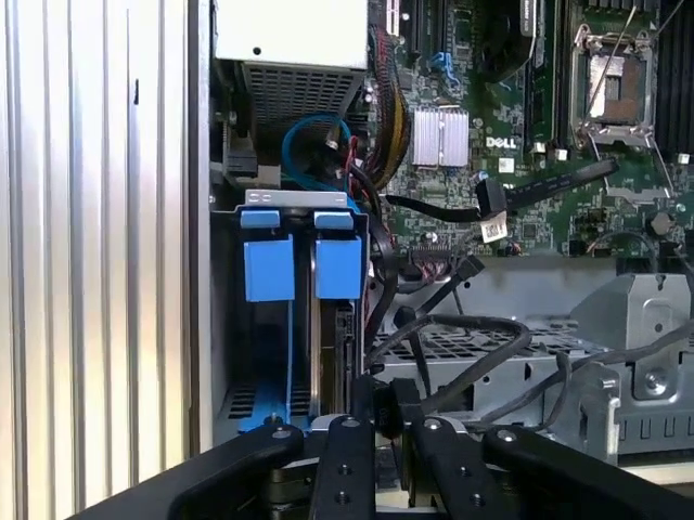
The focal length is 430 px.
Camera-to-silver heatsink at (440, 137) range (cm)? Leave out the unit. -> 32.6
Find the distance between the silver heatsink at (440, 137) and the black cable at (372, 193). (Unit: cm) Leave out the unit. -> 11.0
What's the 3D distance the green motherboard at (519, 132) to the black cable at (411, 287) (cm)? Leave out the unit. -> 15.3
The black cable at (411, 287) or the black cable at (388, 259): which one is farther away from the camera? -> black cable at (411, 287)
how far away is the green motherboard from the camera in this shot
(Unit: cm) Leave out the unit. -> 34.2
